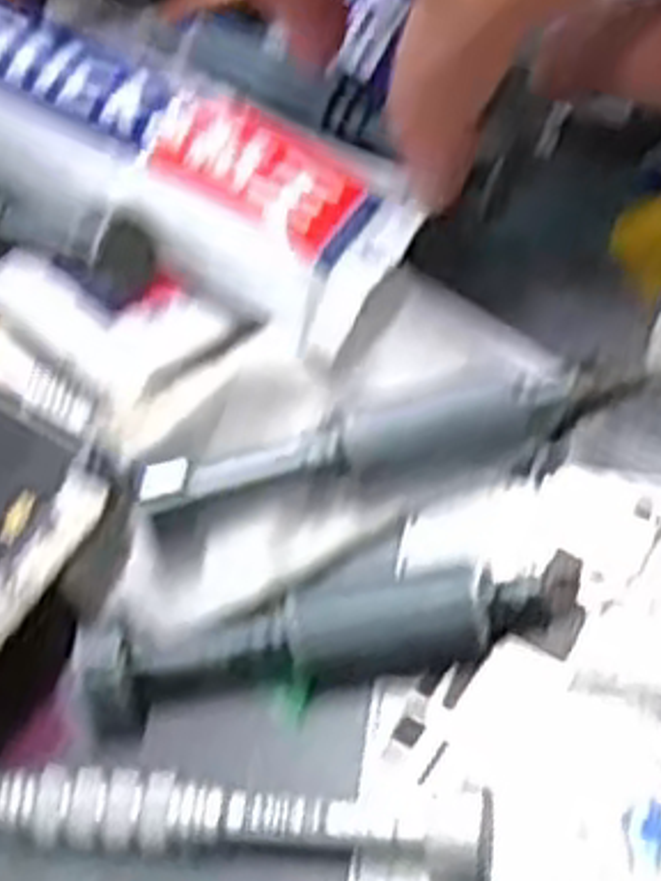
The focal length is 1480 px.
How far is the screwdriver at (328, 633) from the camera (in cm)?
26.5
